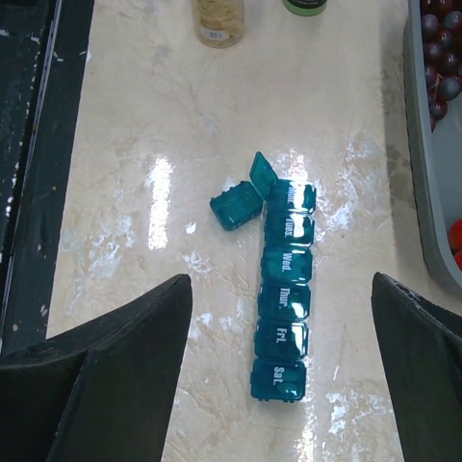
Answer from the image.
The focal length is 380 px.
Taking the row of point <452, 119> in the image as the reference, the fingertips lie below it.
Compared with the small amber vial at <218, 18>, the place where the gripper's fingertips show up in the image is lower.
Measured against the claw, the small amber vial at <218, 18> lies left.
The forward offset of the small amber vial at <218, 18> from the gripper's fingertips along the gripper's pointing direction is 292 millimeters.
